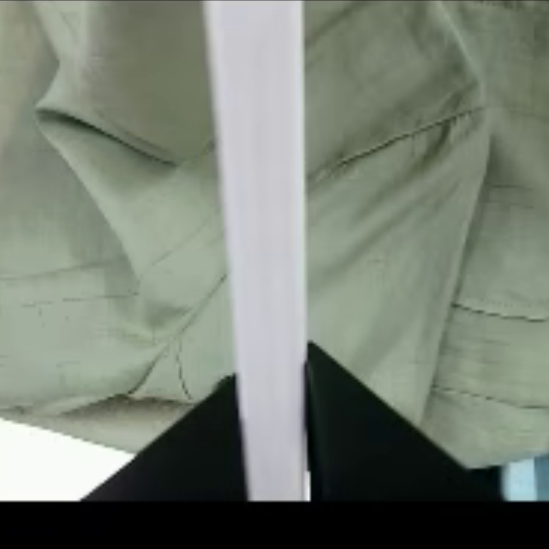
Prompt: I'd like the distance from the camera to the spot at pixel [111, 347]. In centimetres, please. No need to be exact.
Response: The depth is 26 centimetres.

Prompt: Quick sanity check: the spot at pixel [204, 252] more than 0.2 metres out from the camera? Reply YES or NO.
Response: YES

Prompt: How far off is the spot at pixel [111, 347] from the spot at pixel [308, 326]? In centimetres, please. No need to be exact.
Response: roughly 7 centimetres

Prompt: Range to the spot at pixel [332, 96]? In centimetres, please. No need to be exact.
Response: The spot at pixel [332, 96] sits about 30 centimetres away.

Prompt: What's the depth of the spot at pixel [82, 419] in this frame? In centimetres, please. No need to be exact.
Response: 27 centimetres, roughly.

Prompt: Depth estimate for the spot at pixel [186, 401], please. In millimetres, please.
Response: 265 millimetres.

